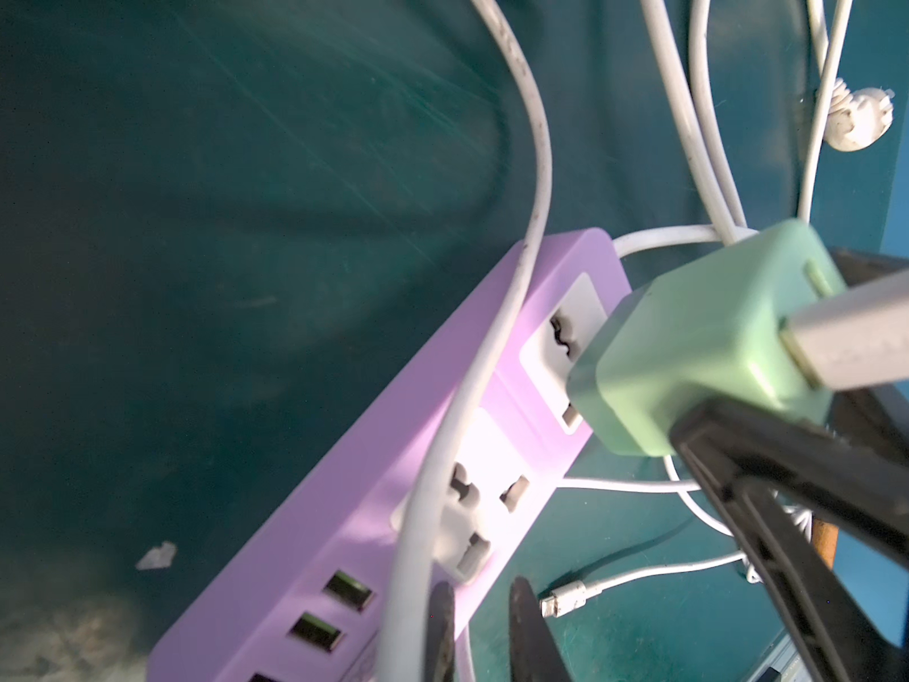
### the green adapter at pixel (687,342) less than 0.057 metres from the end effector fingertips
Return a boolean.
False

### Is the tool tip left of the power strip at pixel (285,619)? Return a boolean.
False

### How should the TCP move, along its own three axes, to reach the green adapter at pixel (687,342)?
Right: 0.044 metres, then up: 0.056 metres, then forward: 0.013 metres

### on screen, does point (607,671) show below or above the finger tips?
Below

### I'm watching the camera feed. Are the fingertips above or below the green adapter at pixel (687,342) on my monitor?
Below

